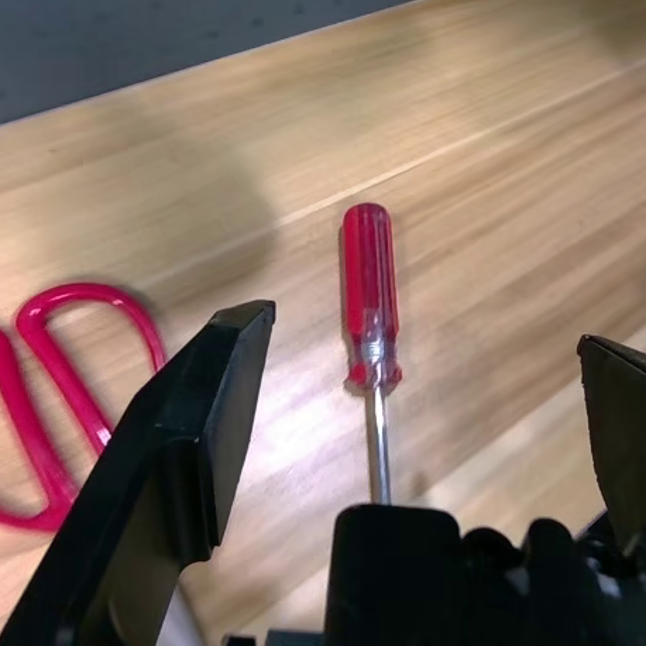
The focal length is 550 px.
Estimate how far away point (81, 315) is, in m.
0.233
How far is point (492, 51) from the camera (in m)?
0.329
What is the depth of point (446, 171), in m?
0.291
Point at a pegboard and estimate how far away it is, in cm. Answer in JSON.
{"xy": [40, 38], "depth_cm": 22.2}
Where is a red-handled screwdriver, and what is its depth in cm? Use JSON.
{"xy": [373, 320], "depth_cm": 23.6}
